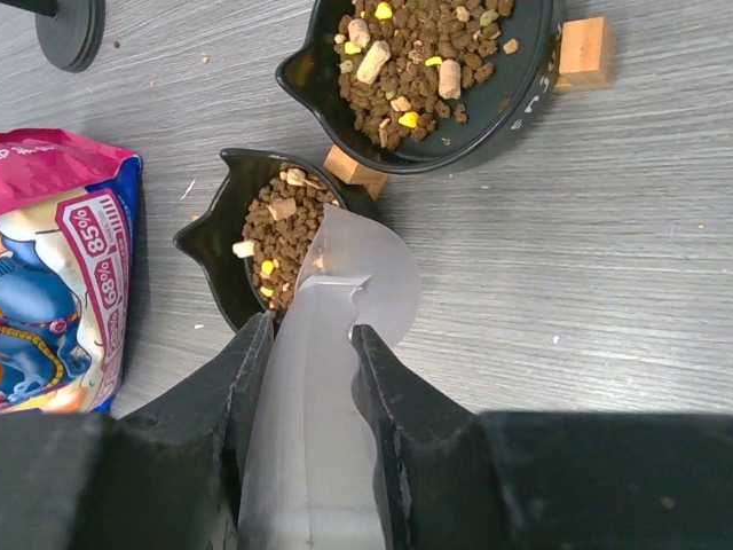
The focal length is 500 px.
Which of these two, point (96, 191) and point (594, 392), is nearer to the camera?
point (594, 392)

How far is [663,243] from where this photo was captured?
9.63 inches

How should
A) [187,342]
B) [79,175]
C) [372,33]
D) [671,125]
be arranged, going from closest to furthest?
[671,125] < [372,33] < [79,175] < [187,342]

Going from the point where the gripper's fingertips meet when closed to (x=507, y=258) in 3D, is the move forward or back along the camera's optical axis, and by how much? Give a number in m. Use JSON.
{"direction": "forward", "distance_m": 0.134}

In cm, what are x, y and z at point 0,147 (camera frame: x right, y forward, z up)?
(-29.4, 37.2, 10.3)

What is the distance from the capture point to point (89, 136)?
484mm

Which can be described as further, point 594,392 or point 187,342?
point 187,342

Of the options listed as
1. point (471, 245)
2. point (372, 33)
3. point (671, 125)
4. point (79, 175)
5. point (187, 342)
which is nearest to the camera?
point (671, 125)

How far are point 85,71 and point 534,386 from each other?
500 millimetres

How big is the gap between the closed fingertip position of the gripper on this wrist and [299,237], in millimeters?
168

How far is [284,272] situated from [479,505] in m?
0.286

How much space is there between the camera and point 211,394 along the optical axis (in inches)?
3.43

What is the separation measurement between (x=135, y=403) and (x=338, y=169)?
1.202ft

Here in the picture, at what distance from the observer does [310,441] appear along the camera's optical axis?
0.313ft

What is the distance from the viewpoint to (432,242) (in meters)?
0.304

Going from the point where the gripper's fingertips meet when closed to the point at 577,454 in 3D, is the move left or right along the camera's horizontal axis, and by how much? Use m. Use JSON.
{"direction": "right", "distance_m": 0.030}

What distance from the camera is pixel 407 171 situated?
0.805 feet

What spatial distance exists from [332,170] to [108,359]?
269 mm

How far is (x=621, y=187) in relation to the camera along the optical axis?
9.86 inches

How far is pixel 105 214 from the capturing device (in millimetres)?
393

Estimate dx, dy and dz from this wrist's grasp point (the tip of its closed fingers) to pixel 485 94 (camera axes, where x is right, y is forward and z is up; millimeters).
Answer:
(74, 102, 107)

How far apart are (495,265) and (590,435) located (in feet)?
0.849

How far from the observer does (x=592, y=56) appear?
0.209m

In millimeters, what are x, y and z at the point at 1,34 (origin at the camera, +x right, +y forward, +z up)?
(-441, 559, 291)

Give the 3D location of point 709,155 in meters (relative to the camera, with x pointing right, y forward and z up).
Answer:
(0.152, 0.232, 0.053)

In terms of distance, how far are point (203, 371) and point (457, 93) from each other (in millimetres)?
201

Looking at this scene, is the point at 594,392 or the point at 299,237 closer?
the point at 594,392
